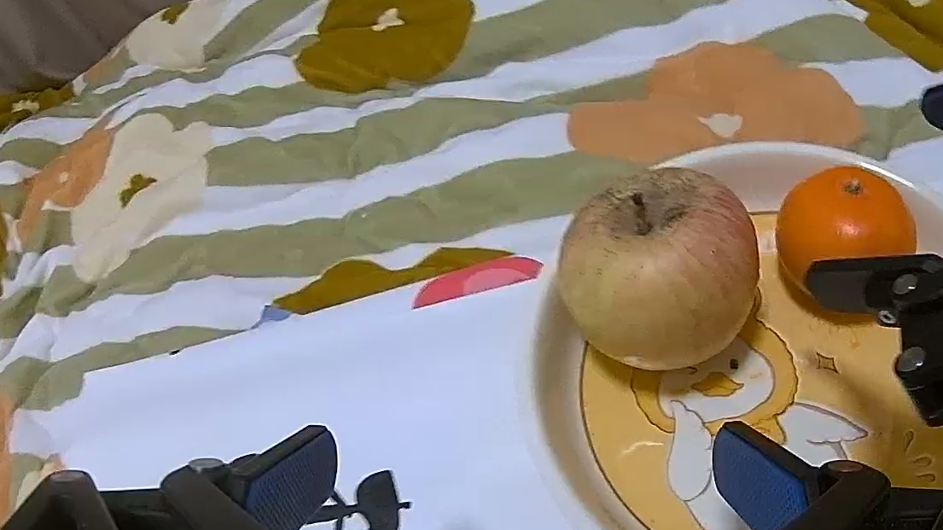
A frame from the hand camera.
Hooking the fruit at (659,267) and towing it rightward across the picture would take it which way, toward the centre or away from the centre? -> Away from the centre
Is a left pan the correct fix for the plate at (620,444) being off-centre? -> No
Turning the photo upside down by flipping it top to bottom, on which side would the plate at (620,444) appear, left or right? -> Right
